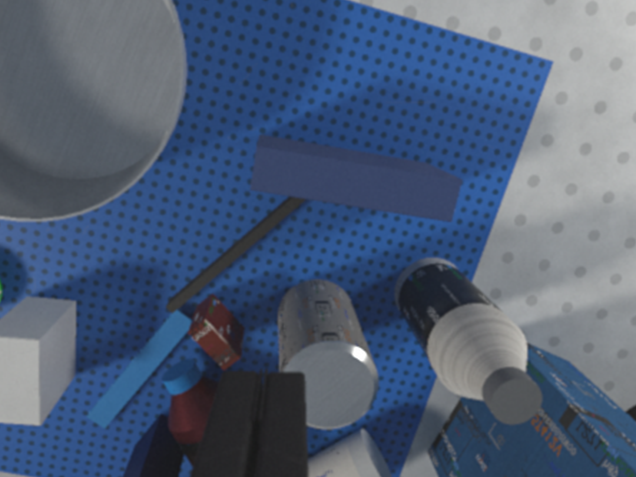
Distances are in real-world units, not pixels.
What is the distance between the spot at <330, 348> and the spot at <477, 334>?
94 mm
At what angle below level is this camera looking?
73°
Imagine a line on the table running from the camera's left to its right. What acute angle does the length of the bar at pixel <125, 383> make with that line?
49°
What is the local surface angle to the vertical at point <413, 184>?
90°
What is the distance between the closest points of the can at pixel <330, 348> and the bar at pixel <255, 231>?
53 mm
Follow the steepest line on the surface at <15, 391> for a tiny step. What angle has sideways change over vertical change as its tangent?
90°
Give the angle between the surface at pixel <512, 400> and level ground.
0°
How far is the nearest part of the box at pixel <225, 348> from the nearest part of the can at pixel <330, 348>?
31 mm
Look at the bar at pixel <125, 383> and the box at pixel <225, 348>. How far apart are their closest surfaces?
9 mm
